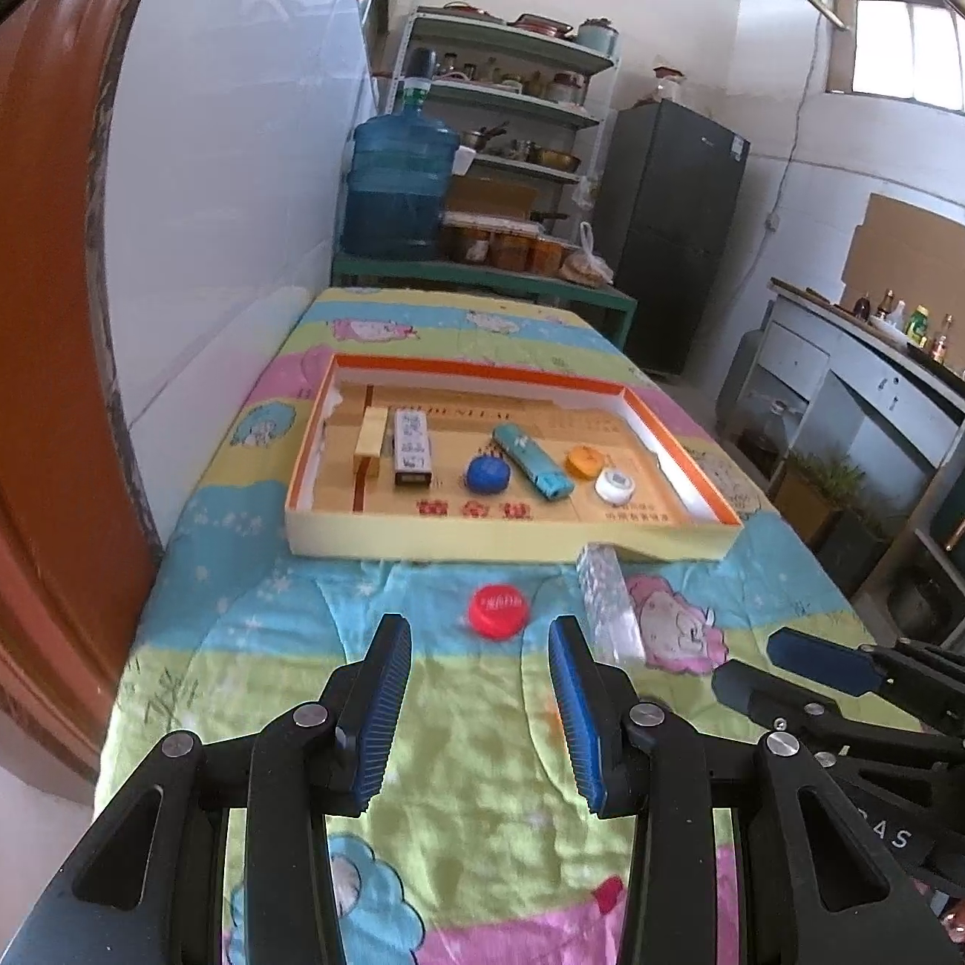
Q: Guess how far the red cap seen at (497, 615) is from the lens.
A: 22.7 cm
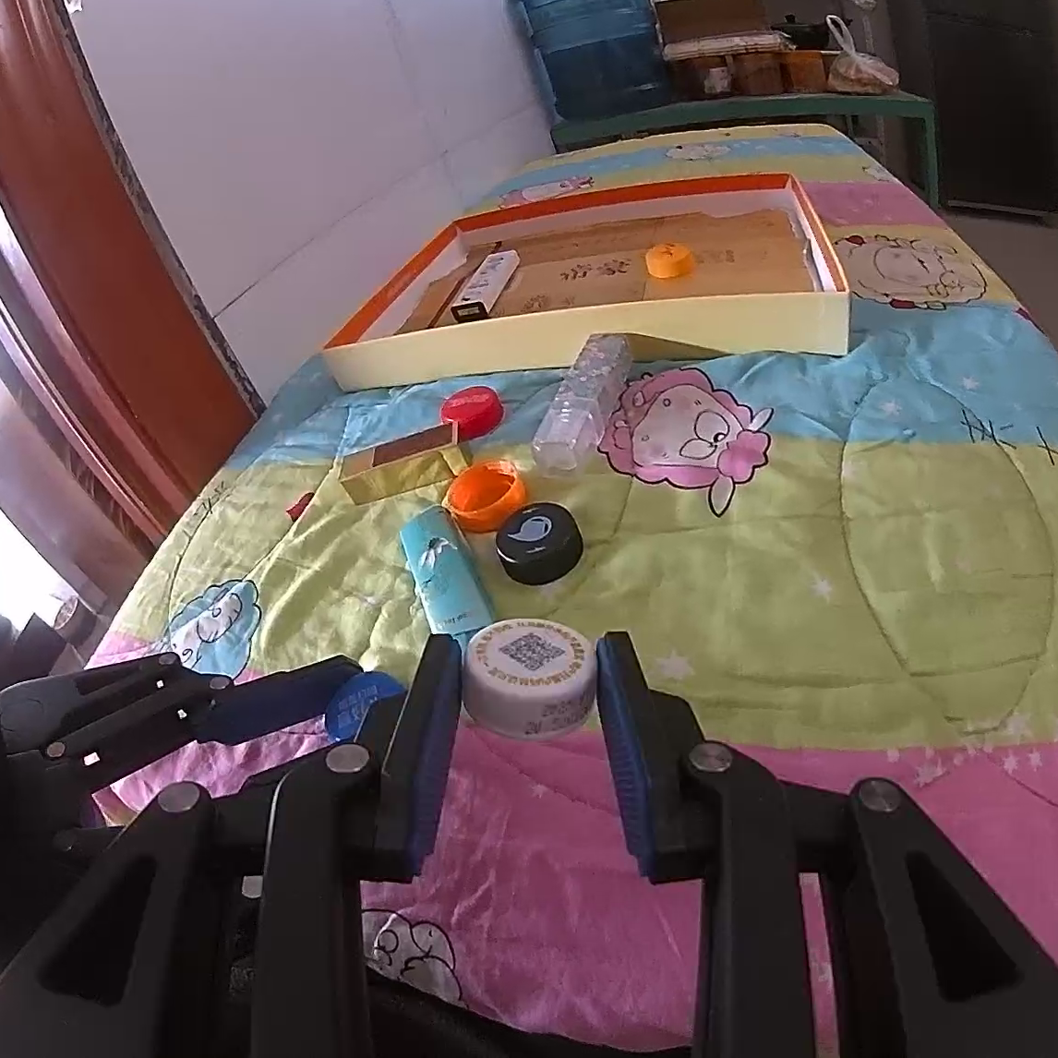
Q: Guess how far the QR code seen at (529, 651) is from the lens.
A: 12.0 cm
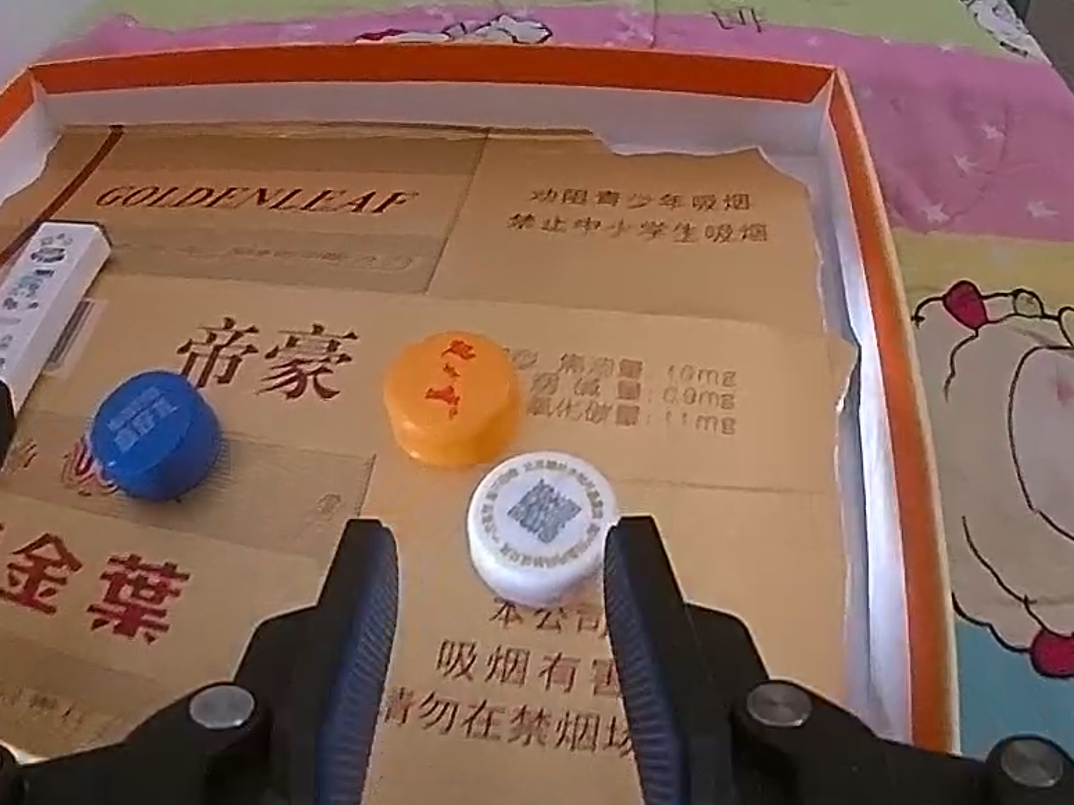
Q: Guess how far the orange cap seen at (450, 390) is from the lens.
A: 18.4 cm
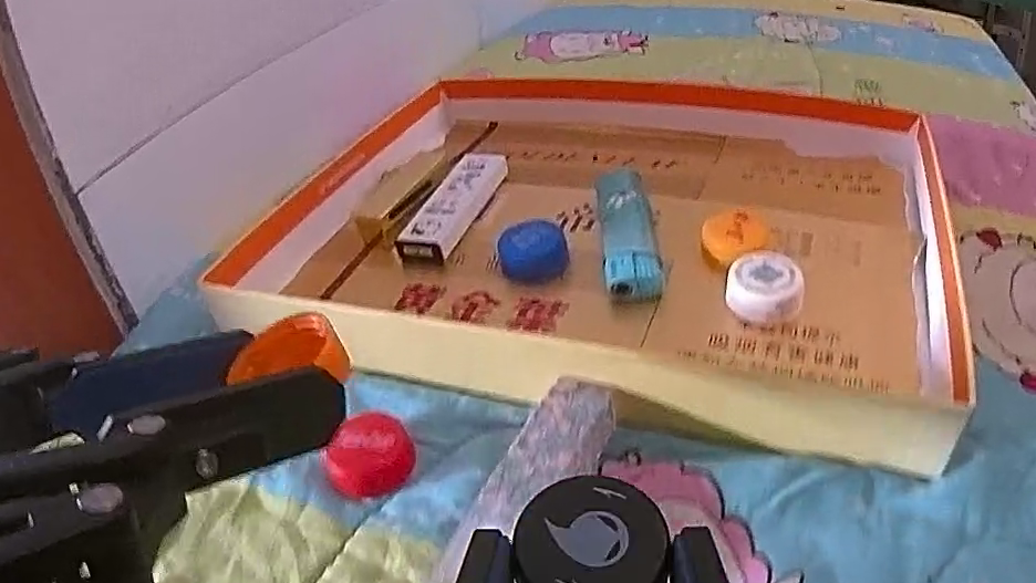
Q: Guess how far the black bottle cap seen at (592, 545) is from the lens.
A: 12.0 cm
